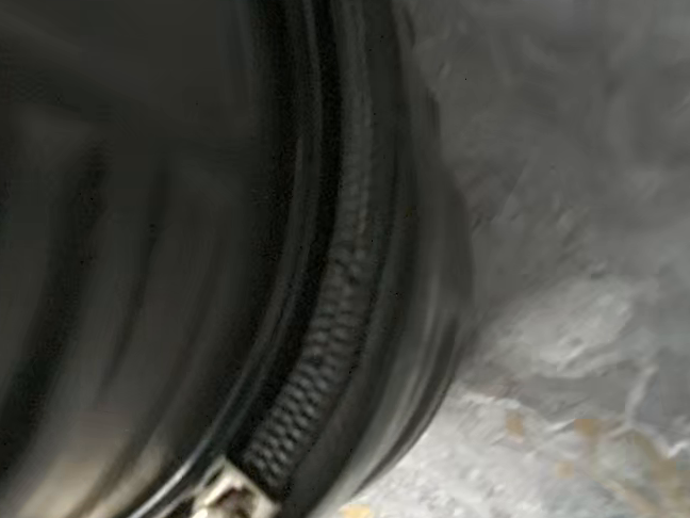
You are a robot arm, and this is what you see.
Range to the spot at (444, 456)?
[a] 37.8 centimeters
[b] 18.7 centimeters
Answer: [b] 18.7 centimeters
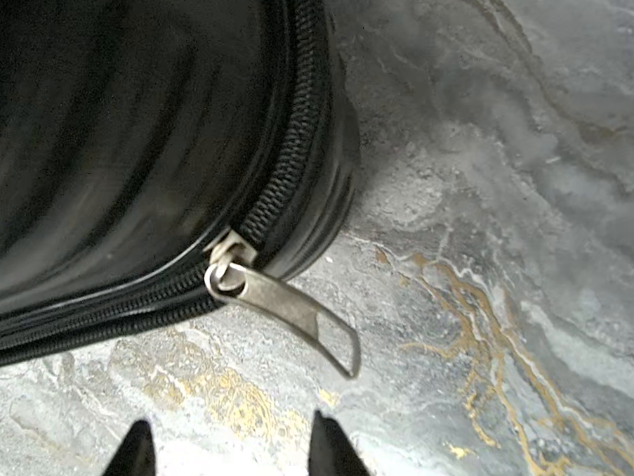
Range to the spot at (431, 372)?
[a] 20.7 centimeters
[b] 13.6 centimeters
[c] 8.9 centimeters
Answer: [a] 20.7 centimeters
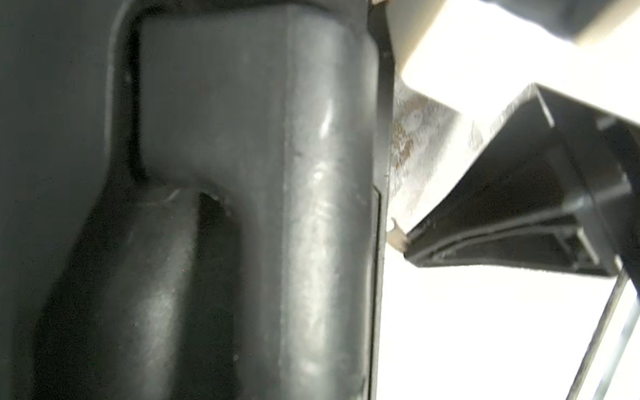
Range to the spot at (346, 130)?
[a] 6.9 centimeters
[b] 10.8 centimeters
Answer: [a] 6.9 centimeters
